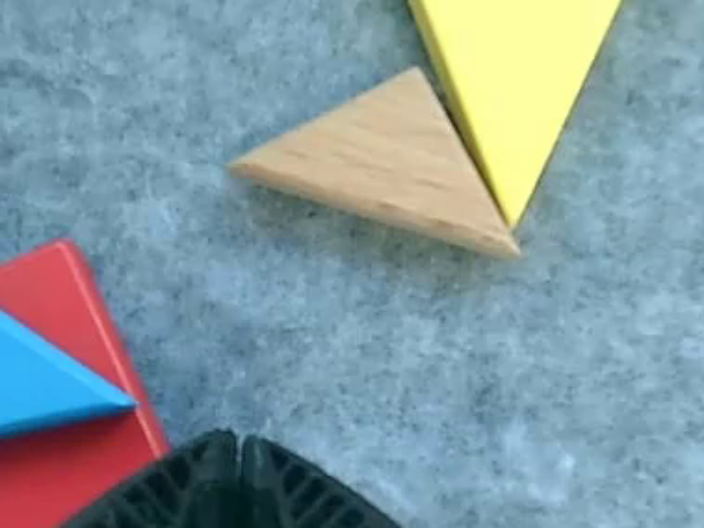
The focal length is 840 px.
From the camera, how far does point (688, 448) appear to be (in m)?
0.13

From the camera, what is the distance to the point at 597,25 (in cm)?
14.1

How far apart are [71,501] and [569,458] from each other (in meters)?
0.08

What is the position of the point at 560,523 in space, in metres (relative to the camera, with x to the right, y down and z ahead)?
(0.032, 0.040, 0.131)

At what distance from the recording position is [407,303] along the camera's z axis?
137mm

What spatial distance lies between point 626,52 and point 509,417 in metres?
0.06

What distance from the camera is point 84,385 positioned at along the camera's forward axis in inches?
4.51

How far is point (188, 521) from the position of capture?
0.10m

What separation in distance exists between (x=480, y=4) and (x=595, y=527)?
0.278 feet

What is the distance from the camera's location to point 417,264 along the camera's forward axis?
138 mm

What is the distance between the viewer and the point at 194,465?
10.9cm

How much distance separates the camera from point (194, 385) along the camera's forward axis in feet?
0.43

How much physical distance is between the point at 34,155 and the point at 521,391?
0.09 metres

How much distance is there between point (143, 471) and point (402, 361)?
1.85 inches

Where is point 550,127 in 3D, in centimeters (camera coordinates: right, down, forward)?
(3.1, -2.1, 13.6)

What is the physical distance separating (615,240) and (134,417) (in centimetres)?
8.1

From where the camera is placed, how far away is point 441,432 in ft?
0.44

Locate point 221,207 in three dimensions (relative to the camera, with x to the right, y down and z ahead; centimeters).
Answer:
(-2.2, -0.9, 13.8)
